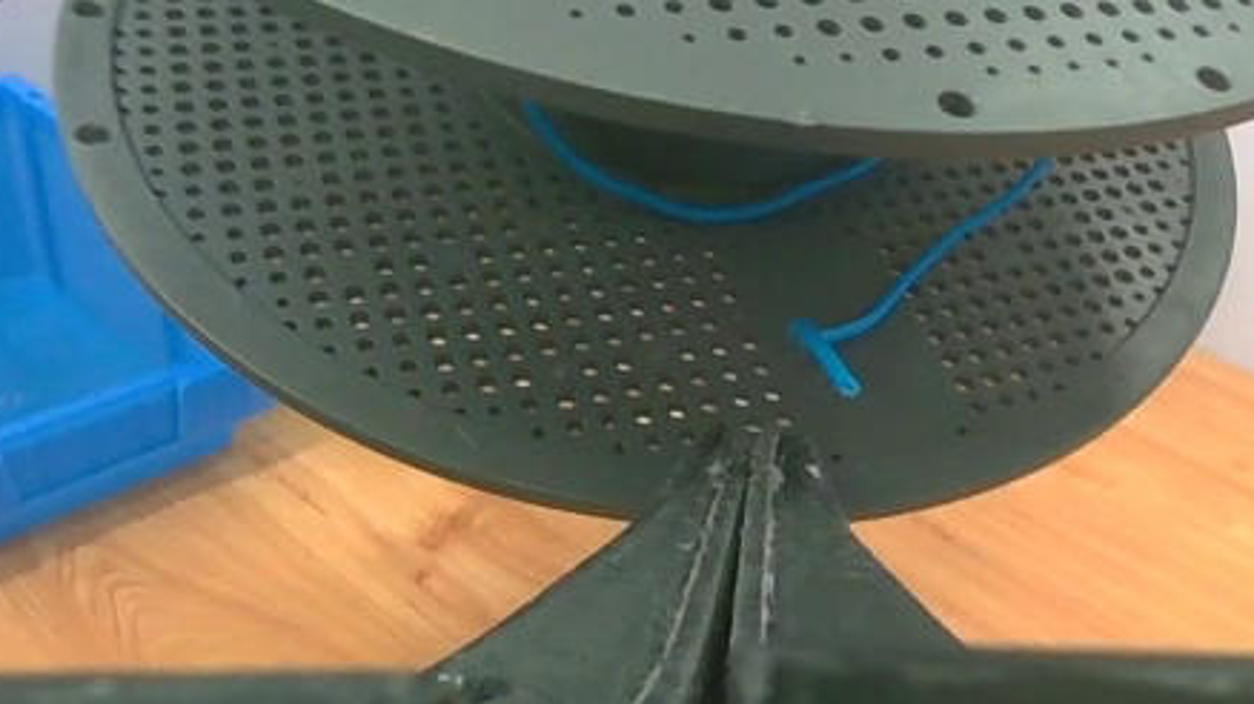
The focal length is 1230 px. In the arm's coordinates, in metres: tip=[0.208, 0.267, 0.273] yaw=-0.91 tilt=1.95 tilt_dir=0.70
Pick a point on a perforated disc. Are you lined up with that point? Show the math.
Perforated disc: at (522, 330)
Spot straight below the gripper: (742, 459)
Offset right in the image ~ -0.030 m
Offset up in the image ~ 0.018 m
Image right, in the arm's axes = (cos(yaw), sin(yaw)) = (cos(-0.91), sin(-0.91)) = (0.614, -0.790)
Image up, in the arm's axes = (-sin(yaw), cos(yaw)) = (0.790, 0.614)
Move = offset right * image right + offset up * image up = -0.030 * (0.614, -0.790) + 0.018 * (0.790, 0.614) = (-0.004, 0.035) m
New position = tip + move = (0.208, 0.267) + (-0.004, 0.035) = (0.204, 0.302) m
Distance to move = sqrt((-0.004)**2 + 0.035**2) = 0.035 m
Lined up (within 0.02 m)? 0.035 >= 0.02, so no
